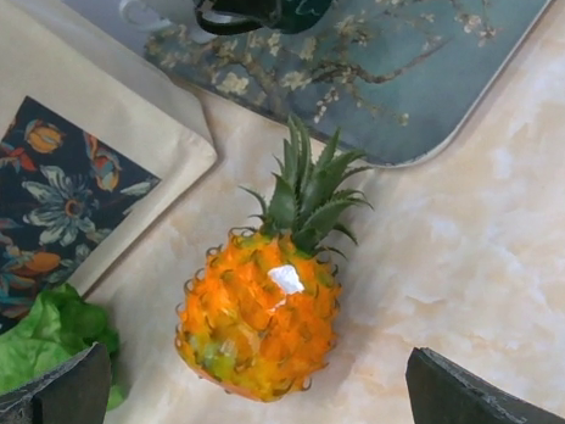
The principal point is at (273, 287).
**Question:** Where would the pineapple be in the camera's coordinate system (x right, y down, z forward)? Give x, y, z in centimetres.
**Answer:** (-0.8, 1.2, 30.6)

